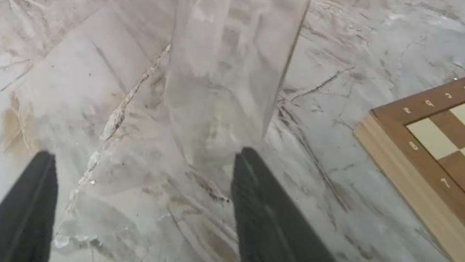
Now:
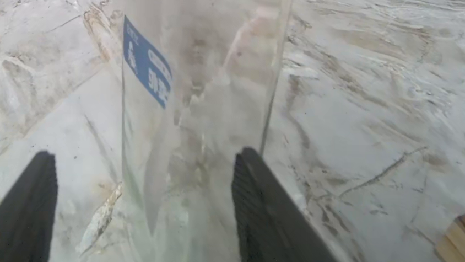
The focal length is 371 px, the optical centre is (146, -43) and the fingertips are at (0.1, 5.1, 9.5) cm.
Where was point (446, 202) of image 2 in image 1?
[363, 103]
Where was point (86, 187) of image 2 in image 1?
[102, 96]
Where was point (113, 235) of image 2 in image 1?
[127, 128]
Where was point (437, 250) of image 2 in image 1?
[354, 133]
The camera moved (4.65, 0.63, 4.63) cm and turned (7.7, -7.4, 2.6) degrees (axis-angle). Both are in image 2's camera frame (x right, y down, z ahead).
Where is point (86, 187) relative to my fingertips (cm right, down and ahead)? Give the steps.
Same point in image 1: (102, 96)
Lens distortion: small
Without the rotation = (102, 96) rotated by (-7.7, 7.4, -2.6) degrees = (157, 156)
Disparity in x = 157 - 86 = 71 px
Pixels from centre = 157 - 146 = 11 px
Depth = (focal length · move right - pixels from centre · move ahead) / disparity = (371 · 4.65 - 11 · 4.63) / 71 = (1725.15 - 50.93) / 71 = 1674.22 / 71 = 23.6 cm
Right of the camera ≈ -3.8 cm
Down from the camera ≈ 13.6 cm
Offset = (right, down, depth) - fingertips = (-3.8, 13.6, 23.6) - (0.1, 5.1, 9.5) = (-3.9, 8.5, 14.1) cm
Is that point where the fingertips would close? no
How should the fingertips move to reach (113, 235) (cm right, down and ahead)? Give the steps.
Same point in image 1: (127, 128)
Lens distortion: small
Without the rotation = (127, 128) rotated by (-7.7, 7.4, -2.6) degrees = (185, 193)
Disparity in x = 185 - 113 = 72 px
Pixels from centre = 185 - 146 = 39 px
Depth = (focal length · move right - pixels from centre · move ahead) / disparity = (371 · 4.65 - 39 · 4.63) / 72 = (1725.15 - 180.57) / 72 = 1544.58 / 72 = 21.5 cm
Right of the camera ≈ -1.9 cm
Down from the camera ≈ 15.0 cm
Offset = (right, down, depth) - fingertips = (-1.9, 15.0, 21.5) - (0.1, 5.1, 9.5) = (-2.0, 9.9, 12.0) cm
Is that point where the fingertips would close? no
